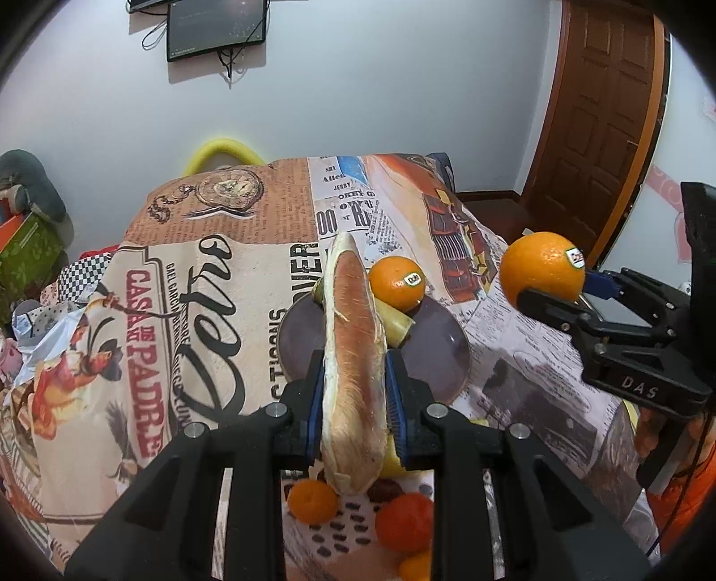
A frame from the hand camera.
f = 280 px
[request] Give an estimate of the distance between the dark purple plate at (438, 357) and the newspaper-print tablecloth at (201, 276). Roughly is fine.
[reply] About 29 centimetres
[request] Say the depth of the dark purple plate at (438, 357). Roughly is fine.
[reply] About 27 centimetres
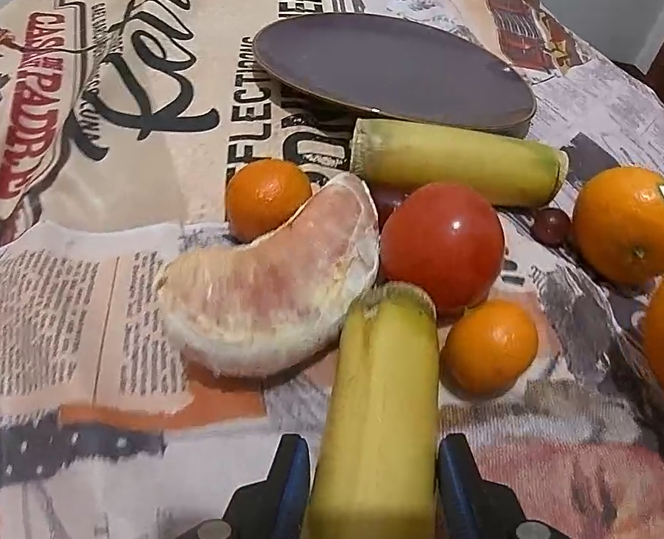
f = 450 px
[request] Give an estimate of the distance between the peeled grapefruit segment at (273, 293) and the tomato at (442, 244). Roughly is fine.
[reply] About 6 centimetres
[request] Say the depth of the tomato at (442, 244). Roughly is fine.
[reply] About 15 centimetres
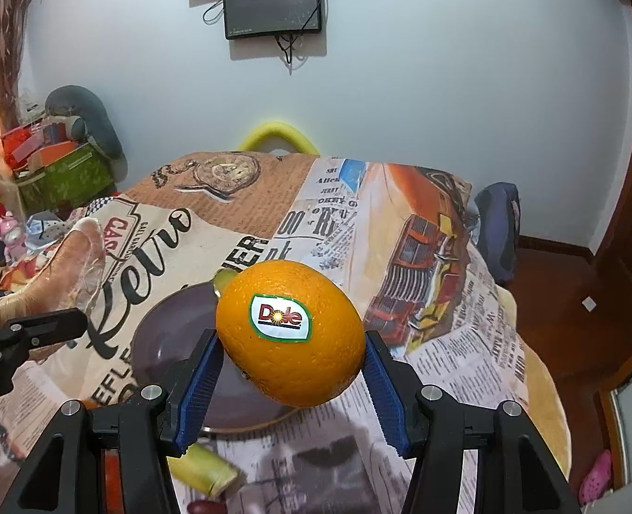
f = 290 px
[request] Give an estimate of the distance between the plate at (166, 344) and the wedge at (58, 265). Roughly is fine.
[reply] About 16 centimetres
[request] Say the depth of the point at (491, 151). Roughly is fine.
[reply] About 112 centimetres
